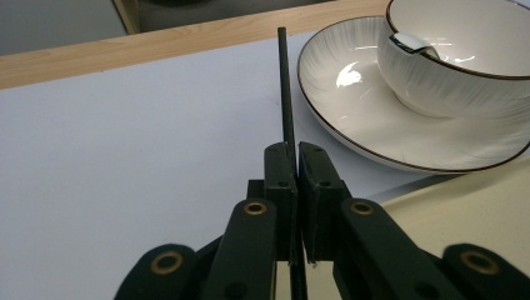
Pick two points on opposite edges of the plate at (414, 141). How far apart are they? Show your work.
Real size ≈ 16.4 cm
Opposite edges: (309, 41), (484, 168)
Apparent size = sqrt((484 - 309)^2 + (168 - 41)^2) = 216 px
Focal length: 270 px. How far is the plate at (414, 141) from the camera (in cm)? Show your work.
Distance = focal length * real size / apparent size = 270 * 16.4 / 216 = 20.5 cm
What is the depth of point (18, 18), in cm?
99.3
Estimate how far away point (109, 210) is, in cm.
18.2
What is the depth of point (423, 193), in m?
0.173
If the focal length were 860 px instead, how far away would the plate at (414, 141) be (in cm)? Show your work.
Distance = focal length * real size / apparent size = 860 * 16.4 / 216 = 65.3 cm
